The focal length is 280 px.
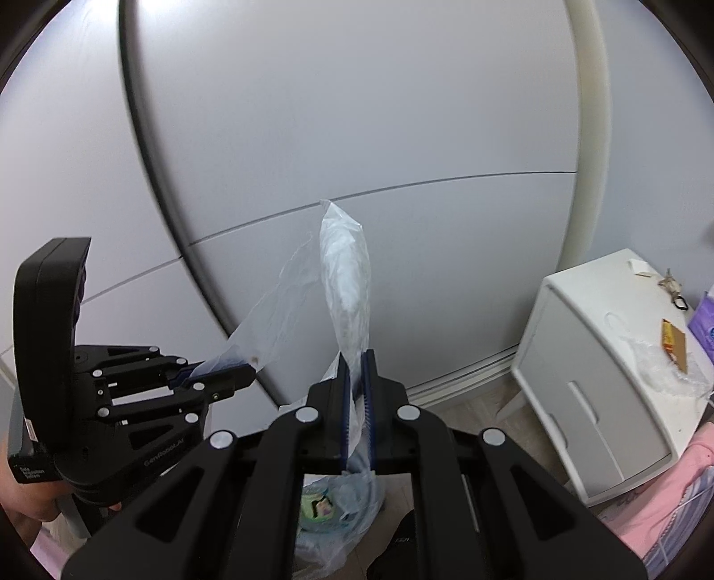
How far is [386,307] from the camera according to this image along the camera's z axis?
0.522 m

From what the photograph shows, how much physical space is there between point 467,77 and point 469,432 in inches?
33.11

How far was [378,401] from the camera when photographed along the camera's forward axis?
86 mm

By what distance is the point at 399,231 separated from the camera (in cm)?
42.7

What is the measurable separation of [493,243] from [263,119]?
1.492 feet

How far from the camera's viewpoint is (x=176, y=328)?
15.56 inches

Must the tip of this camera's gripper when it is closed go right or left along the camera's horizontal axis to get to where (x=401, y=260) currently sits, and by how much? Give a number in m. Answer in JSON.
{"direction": "right", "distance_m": 0.073}

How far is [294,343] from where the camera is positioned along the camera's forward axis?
1.703 feet

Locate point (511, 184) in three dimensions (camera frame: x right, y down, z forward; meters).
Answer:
(0.280, -0.198, 0.414)

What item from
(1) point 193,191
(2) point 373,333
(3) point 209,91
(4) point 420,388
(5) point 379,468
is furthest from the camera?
(4) point 420,388

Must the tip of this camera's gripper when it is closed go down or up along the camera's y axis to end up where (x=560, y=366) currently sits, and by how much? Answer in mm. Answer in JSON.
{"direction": "down", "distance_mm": 85}

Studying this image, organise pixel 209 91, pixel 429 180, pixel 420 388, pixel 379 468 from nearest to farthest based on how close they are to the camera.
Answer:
pixel 379 468 < pixel 209 91 < pixel 429 180 < pixel 420 388

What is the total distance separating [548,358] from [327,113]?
51.4 centimetres

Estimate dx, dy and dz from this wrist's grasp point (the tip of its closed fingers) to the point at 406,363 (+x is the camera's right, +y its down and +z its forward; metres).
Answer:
(0.120, 0.136, 0.527)

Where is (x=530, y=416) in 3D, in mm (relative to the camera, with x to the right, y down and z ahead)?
(531, 376, 657)

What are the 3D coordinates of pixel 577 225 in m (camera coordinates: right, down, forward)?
(0.548, -0.168, 0.506)

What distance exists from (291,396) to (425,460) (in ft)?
2.094

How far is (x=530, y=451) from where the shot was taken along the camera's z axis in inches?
22.51

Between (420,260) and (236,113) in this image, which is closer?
(236,113)

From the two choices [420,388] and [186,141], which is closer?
[186,141]

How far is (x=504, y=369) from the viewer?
721 millimetres

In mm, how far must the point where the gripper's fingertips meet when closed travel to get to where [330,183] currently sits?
296

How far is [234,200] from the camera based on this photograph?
1.092 ft

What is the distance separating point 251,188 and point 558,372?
21.88 inches

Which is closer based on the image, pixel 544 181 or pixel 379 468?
pixel 379 468

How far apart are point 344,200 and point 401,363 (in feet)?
1.406

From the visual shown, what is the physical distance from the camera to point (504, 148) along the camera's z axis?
0.372m
